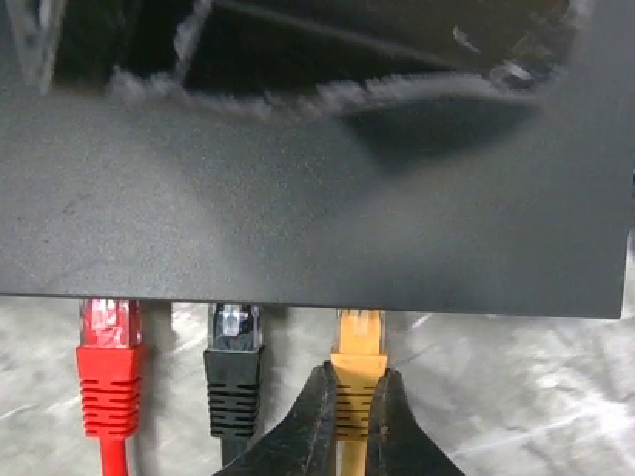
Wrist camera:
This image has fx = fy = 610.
As seen in the picture, which way should the gripper move horizontally to make room between itself and the black box at (259, 173)?
Answer: Right
In the picture, would the orange plug at (359, 345) be moved right or left to get to the black box at (259, 173)?
Answer: Left
I need the image direction: is the orange plug at (359, 345) up or down from the black box at (259, 173) in this shot?
Answer: Down
would the gripper's fingertips end up beyond the black box at (259, 173) after going 0.9 cm forward? Write 1 for yes and 0 for no.
Answer: 0
